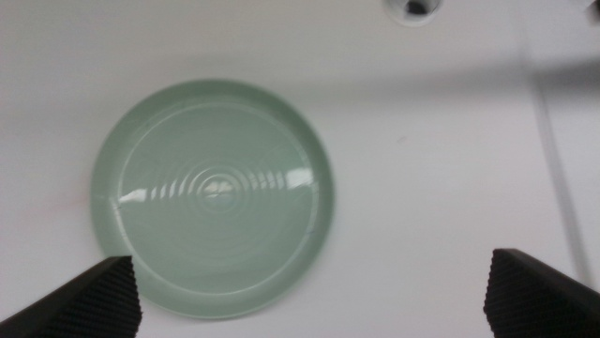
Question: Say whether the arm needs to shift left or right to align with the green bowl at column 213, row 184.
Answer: Left, as far as I can tell.

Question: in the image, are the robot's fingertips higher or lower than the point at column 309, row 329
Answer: The robot's fingertips are higher in the image.

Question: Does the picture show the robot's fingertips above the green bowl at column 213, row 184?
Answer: No.

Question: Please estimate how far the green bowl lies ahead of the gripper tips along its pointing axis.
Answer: It's 20.6 cm.

